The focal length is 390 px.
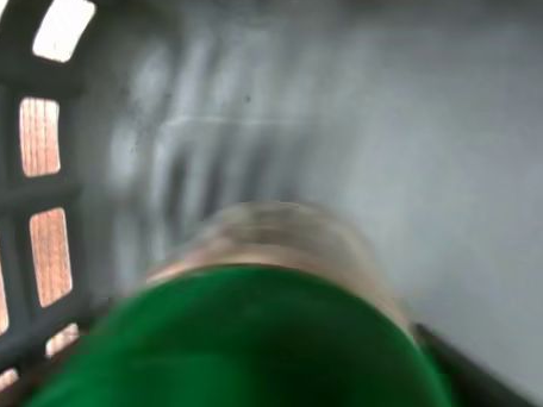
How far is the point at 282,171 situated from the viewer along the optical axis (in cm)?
11.9

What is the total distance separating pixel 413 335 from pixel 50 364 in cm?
7.5

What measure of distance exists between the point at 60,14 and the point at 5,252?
5.7 centimetres

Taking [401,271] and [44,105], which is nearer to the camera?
[44,105]

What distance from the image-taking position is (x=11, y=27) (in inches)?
3.10

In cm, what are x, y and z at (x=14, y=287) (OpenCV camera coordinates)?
(-6.2, 2.0, 9.1)

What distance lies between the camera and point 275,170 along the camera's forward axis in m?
0.119

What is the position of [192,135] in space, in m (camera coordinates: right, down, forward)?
(-0.025, -0.021, 0.119)

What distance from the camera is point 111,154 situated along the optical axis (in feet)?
0.388

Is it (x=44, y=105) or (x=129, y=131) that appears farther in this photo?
(x=129, y=131)

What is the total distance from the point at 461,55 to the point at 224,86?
2.66 inches

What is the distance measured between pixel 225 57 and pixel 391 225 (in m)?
0.071

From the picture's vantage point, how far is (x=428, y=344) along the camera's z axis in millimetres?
80

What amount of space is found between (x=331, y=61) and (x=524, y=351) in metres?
0.109

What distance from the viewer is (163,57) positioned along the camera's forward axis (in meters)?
0.114

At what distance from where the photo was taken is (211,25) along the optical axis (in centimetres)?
11.2

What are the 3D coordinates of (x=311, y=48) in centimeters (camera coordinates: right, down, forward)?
(1.1, -4.5, 11.2)

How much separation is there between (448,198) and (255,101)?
6.4cm

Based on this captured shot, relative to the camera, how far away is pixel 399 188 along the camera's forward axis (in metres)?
0.117

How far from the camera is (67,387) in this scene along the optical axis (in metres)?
0.068
